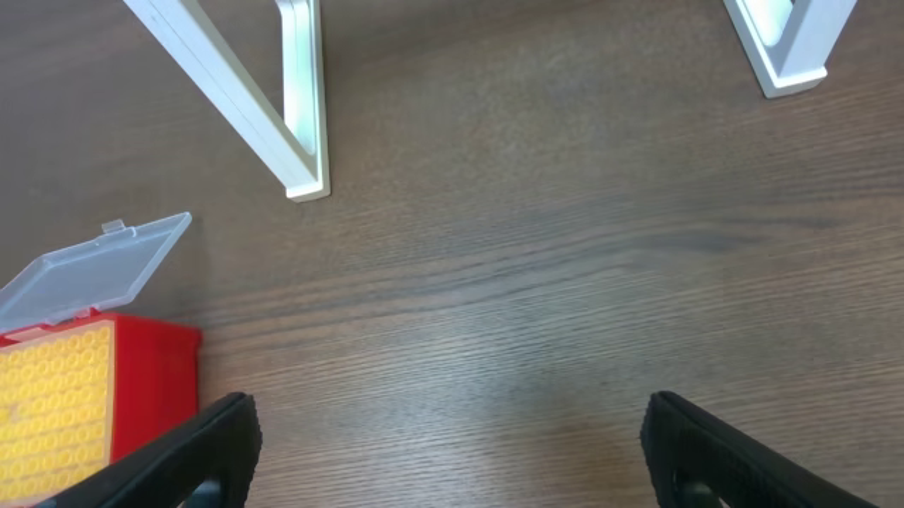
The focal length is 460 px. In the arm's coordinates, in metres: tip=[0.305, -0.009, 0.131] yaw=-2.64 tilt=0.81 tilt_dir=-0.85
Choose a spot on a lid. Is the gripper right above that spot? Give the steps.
Lid: pixel (86, 277)
Where the gripper would land: (517, 399)
Offset right in the picture ≈ -0.295 m
Offset up in the picture ≈ 0.074 m
Picture right, in the arm's axes = (cos(yaw), sin(yaw)) = (cos(-2.64), sin(-2.64)) = (-0.877, -0.481)
Picture up, in the arm's axes = (-sin(yaw), cos(yaw)) = (0.481, -0.877)
Move = offset right * picture right + offset up * picture up = -0.295 * (-0.877, -0.481) + 0.074 * (0.481, -0.877) = (0.294, 0.077) m
Goal = tip + move = (0.305, -0.009) + (0.294, 0.077) = (0.599, 0.068) m
Distance to move = sqrt(0.294^2 + 0.077^2) = 0.304 m
Lined up (within 0.02 m)? 0.304 >= 0.02, so no
